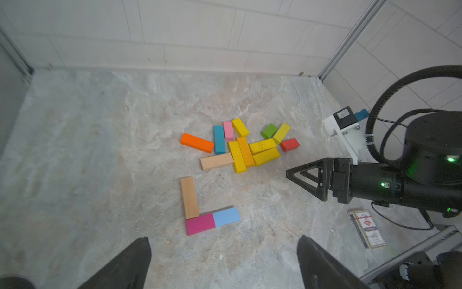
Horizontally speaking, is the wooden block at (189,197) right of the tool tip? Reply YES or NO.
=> NO
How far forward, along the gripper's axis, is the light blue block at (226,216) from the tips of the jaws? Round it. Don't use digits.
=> Twenty centimetres
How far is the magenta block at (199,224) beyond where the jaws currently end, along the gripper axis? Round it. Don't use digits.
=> Seventeen centimetres
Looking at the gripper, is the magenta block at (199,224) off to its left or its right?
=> Left
